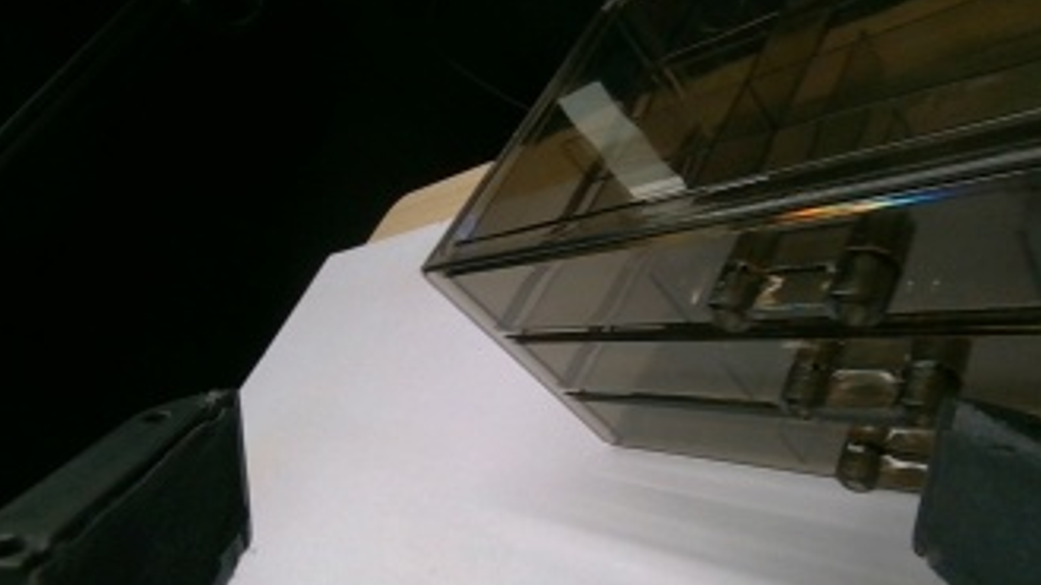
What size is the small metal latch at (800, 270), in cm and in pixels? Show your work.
True size ≈ 3.2 cm
Edge pixels: (724, 274), (901, 265)
Size in the image = √((901 - 724)² + (274 - 265)²) = 177 px
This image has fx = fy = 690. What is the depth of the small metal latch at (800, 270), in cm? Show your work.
Depth = focal length · true size / size in the image = 690 · 3.2 / 177 = 12.5 cm
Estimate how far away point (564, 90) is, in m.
0.233
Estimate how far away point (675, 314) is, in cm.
16.6
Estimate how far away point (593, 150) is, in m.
0.240
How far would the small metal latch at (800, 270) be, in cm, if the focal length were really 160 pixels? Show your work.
Depth = focal length · true size / size in the image = 160 · 3.2 / 177 = 2.9 cm
